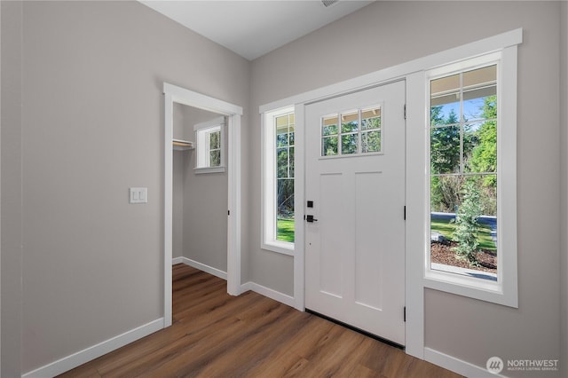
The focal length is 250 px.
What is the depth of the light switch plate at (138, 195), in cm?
209.2
